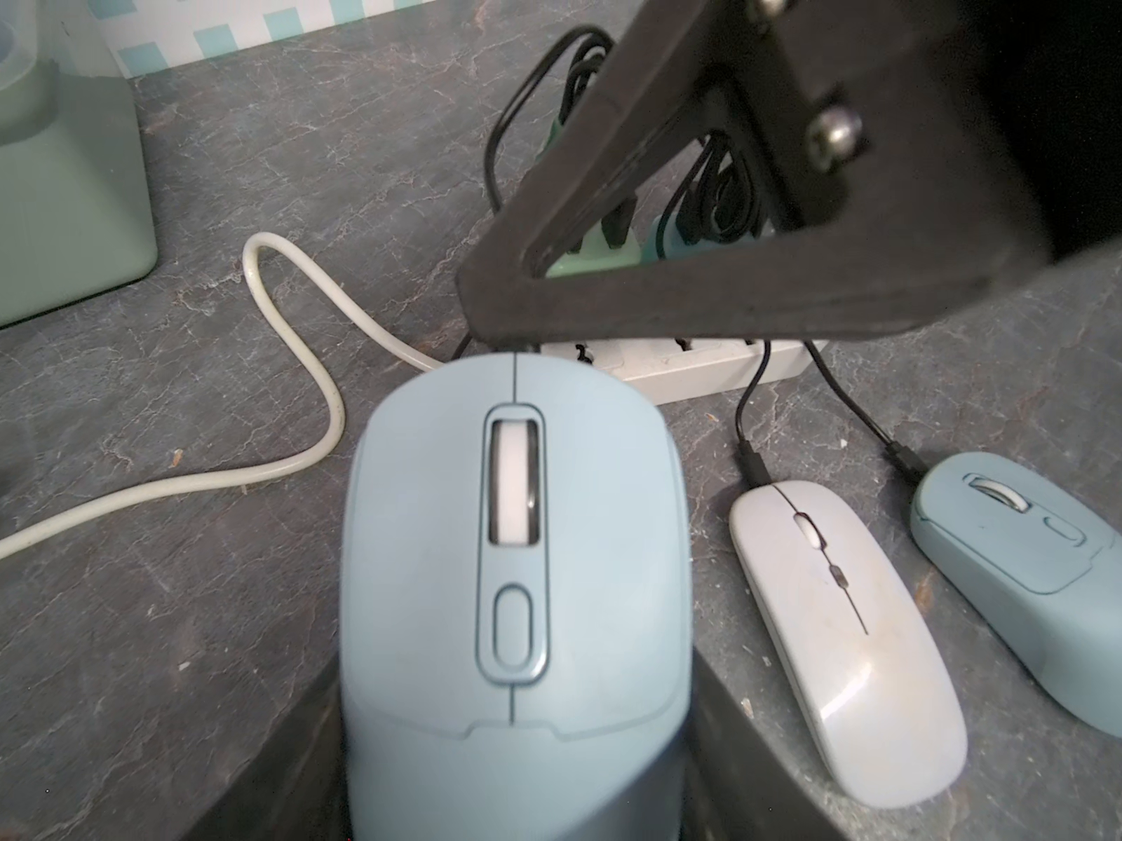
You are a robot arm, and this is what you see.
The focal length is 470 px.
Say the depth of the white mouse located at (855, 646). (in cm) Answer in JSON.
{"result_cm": 17.1}
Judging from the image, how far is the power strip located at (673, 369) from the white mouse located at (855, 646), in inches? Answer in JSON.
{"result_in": 4.7}
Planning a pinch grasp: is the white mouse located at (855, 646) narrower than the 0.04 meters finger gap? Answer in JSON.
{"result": false}
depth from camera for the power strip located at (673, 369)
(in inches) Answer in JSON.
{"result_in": 8.5}
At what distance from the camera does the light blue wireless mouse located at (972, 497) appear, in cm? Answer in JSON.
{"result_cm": 19.9}
